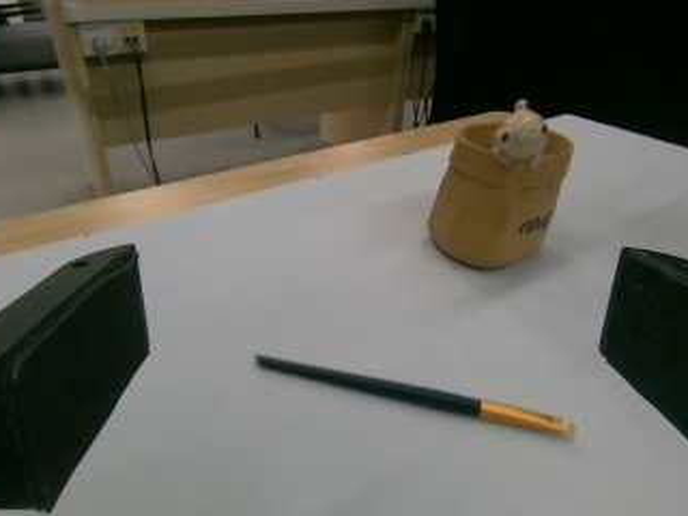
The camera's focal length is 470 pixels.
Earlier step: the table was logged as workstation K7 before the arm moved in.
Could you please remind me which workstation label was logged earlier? Workstation K7
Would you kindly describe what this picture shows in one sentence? A gripper's two dark fingers frame a white tabletop where a slim brush lies in front of a tan, sack-shaped pot decorated with a little animal figure.
Distance of the pouch near column 497, row 198 from camera < 0.49 meters? Return a boolean. True
Depth of the point at column 11, row 87 from the viewer? No need to be exact. 3.2 meters
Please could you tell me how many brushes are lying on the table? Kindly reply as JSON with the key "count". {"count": 1}
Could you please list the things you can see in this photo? A brush, a tan pot with a small animal figure on its rim, a white-topped table, two dark gripper fingers, and a wooden desk with cables and sockets behind.
How far away does the point at column 119, row 474 sit from the point where this was shot? No need to be exact. 0.2 meters
